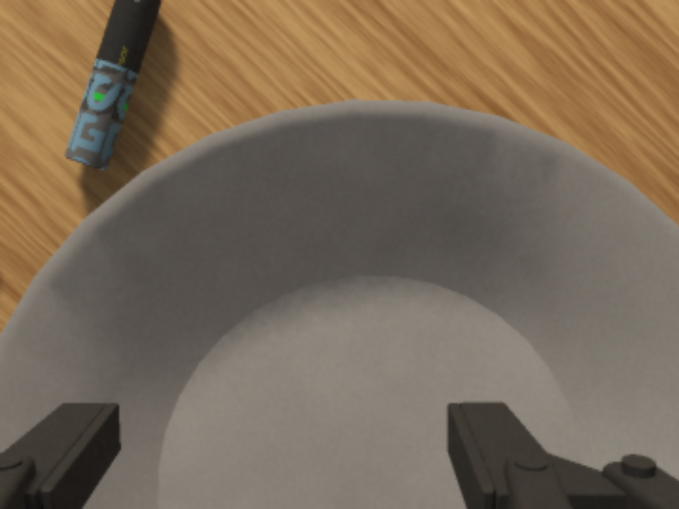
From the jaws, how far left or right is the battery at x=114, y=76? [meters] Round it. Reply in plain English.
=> About 0.04 m left, I think.
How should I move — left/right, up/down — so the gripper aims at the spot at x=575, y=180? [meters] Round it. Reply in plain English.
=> Jog 0.06 m right and 0.04 m up.
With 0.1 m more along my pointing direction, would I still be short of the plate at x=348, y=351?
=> nope
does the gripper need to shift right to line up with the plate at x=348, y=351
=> yep
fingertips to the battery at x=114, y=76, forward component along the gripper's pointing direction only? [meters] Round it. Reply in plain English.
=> Approx. 0.05 m.
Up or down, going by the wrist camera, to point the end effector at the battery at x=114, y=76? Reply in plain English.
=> Move the hand up.
